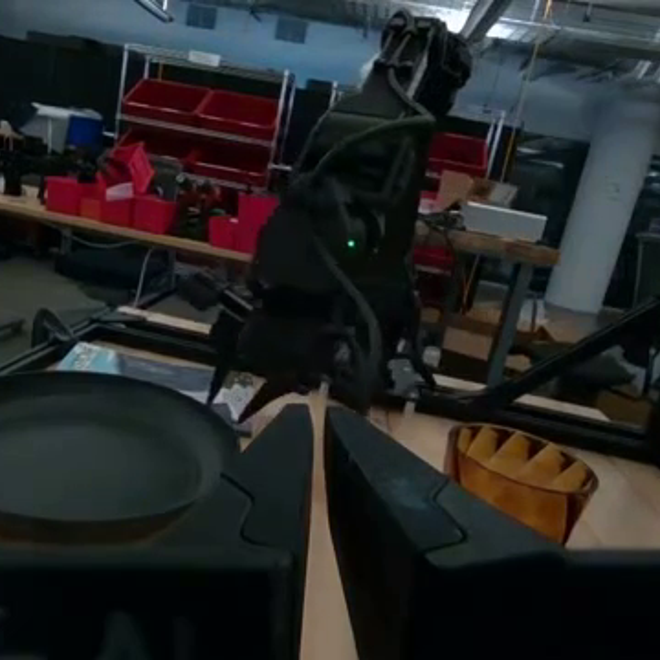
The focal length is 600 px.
Q1. lateral offset of the plate at (72, 450) from the gripper fingers? Give it in cm. Say it as you would aloud.
A1. Left: eighteen centimetres.

Q2. how far ahead along the gripper direction is the plate at (72, 450)
Give it in cm. Say it as you would aloud.
A2. Thirty-four centimetres.

Q3. What vertical correction in the tool frame aligns the tool tip with the plate at (72, 450)? Give it in cm. Say it as you would aloud.
A3. Down: twenty centimetres.

